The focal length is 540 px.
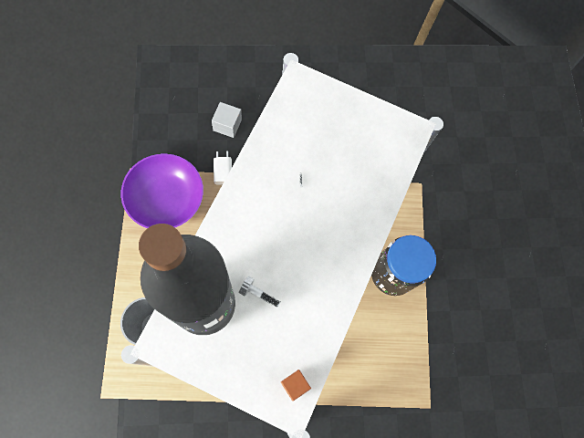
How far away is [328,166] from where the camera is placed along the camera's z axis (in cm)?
71.6

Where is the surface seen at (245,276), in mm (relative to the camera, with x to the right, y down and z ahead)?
(-57, 72, 667)

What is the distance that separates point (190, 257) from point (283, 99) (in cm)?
39.3

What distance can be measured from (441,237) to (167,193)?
0.516m

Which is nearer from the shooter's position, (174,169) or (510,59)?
(174,169)

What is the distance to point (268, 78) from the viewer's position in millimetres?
1078

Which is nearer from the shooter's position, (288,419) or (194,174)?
(288,419)

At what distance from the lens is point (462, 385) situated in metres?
0.928

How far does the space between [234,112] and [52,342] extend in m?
1.022

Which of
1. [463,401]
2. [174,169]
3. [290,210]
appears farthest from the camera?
[174,169]

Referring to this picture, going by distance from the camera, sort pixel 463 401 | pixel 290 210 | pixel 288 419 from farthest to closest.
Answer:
pixel 463 401 > pixel 290 210 > pixel 288 419

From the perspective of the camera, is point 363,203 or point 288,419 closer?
point 288,419

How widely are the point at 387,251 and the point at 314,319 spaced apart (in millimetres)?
258

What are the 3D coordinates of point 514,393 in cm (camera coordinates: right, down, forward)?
(38.5, 30.3, 93.0)

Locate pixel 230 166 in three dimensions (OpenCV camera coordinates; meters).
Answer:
(-0.115, -0.098, 0.999)

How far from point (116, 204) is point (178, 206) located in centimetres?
82.9

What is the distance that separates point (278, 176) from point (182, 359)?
260 mm

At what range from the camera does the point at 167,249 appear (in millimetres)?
366

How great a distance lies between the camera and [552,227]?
1022 millimetres

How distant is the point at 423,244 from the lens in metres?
0.859

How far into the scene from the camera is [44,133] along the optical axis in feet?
5.869

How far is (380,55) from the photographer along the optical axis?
1110mm

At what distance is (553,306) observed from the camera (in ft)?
3.210
